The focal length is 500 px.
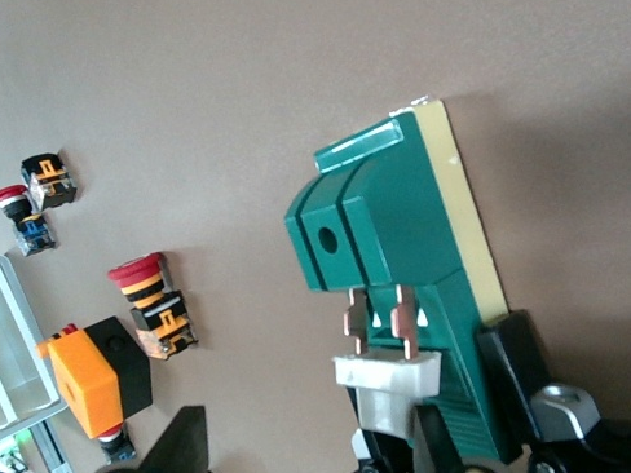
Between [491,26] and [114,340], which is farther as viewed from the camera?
[114,340]

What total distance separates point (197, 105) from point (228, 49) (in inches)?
1.81

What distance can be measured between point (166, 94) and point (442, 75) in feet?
0.620

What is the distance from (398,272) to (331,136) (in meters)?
0.084

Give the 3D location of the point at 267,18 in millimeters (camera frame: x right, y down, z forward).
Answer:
(-20, -92, 214)

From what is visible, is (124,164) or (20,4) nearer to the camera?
(124,164)

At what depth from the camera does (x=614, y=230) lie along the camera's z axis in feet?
0.445

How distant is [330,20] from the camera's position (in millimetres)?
189

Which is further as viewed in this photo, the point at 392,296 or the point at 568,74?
the point at 392,296

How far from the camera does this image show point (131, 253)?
0.423m

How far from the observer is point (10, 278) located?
0.852 meters

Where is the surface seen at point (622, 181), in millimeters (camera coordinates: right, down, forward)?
(83, -15, 131)

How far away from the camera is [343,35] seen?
0.187m

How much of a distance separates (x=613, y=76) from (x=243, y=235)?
0.200 meters

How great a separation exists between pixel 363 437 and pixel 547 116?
136 mm

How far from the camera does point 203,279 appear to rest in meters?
0.338

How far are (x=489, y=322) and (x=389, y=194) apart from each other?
0.055m

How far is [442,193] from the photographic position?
6.21 inches

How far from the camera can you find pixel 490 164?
0.158 meters

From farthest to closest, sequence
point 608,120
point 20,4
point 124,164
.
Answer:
1. point 20,4
2. point 124,164
3. point 608,120

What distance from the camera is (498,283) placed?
0.546ft

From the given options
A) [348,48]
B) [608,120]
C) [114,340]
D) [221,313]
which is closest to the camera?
[608,120]

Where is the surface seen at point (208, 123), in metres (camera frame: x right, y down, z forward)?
(-0.057, -0.060, 0.273)
